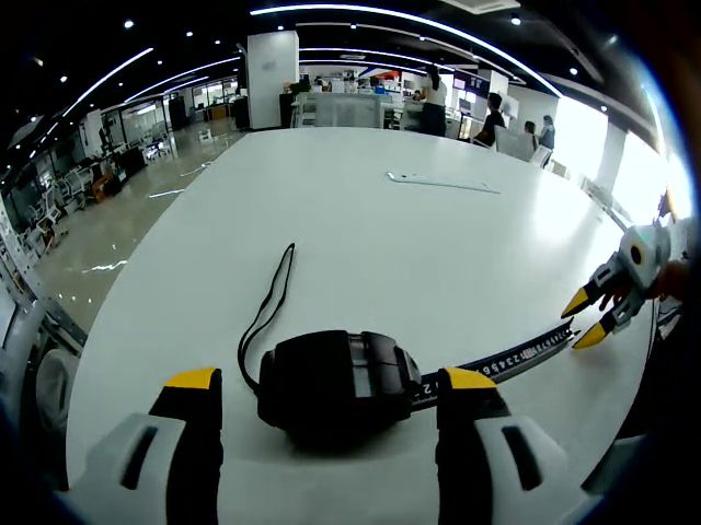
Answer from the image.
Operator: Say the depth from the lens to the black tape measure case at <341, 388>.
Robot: 8.6cm from the camera.
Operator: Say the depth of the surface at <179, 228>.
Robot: 30.6cm from the camera.
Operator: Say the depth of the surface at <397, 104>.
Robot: 304.4cm from the camera.
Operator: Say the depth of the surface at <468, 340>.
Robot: 18.9cm from the camera.
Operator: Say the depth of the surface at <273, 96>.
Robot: 391.7cm from the camera.
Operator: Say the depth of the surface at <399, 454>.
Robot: 12.0cm from the camera.
